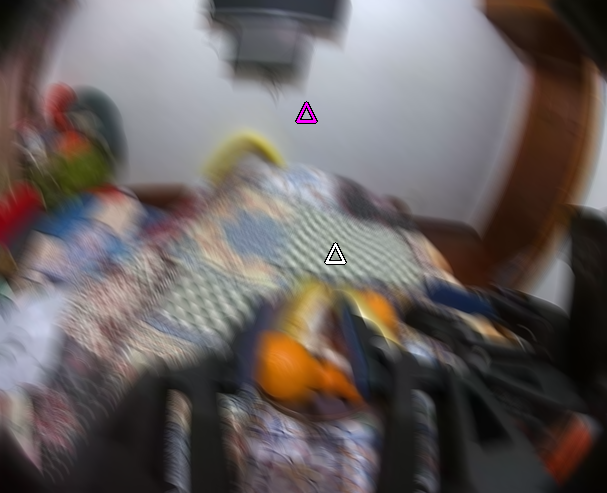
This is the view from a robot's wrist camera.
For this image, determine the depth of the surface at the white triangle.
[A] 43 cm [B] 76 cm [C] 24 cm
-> A
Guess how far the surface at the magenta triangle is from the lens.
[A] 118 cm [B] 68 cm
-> A
